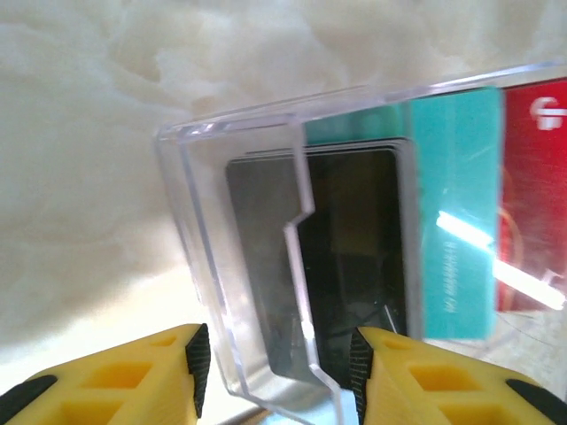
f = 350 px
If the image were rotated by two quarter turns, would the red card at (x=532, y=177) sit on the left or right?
left
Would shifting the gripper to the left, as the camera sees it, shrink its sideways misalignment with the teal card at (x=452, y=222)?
no
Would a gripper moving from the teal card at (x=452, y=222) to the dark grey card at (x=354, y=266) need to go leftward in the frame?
yes
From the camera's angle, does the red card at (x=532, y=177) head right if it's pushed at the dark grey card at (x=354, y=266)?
no
